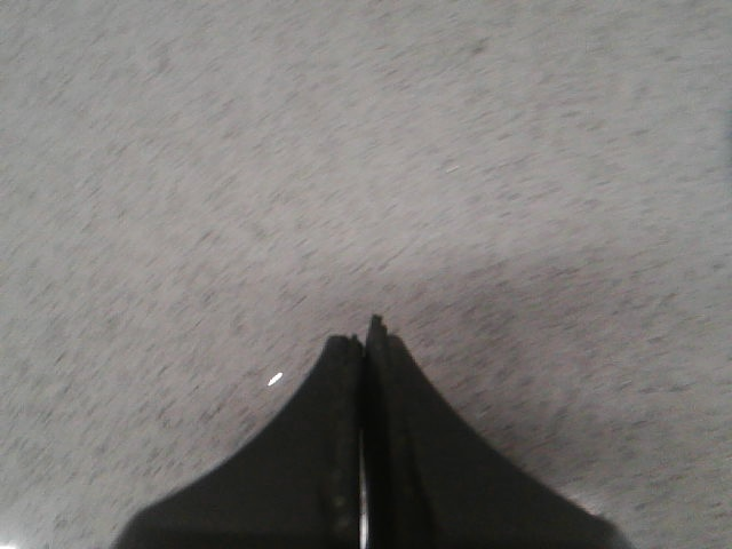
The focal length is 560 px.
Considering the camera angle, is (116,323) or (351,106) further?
(351,106)

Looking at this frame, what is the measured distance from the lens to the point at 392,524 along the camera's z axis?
0.246 ft

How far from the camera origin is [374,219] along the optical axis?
0.927ft

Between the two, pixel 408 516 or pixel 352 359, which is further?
pixel 352 359

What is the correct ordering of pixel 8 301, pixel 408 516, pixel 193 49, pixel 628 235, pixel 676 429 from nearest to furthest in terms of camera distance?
pixel 408 516
pixel 676 429
pixel 628 235
pixel 8 301
pixel 193 49

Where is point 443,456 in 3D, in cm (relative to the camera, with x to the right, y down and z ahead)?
(1.0, 2.7, 7.4)

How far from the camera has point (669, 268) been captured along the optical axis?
257 mm

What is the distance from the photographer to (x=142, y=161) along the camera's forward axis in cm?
31.2

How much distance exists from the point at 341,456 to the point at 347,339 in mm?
46

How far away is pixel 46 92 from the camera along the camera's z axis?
13.26 inches

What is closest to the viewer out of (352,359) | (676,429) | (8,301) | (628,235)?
(352,359)

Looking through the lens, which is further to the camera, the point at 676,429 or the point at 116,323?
the point at 116,323

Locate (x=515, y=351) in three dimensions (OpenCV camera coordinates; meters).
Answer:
(0.067, 0.046, 0.253)

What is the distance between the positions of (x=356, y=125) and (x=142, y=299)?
0.143 meters

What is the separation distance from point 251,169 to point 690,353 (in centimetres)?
22.7

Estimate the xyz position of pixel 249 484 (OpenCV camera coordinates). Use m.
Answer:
(-0.014, 0.027, 0.066)

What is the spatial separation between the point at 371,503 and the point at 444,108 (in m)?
0.239

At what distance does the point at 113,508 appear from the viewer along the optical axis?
25.3 centimetres

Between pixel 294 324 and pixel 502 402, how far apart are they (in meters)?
0.102

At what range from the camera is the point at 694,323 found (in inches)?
9.77

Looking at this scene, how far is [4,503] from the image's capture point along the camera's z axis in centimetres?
26.0

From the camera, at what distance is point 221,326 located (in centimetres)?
27.5

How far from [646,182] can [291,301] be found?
0.594 ft
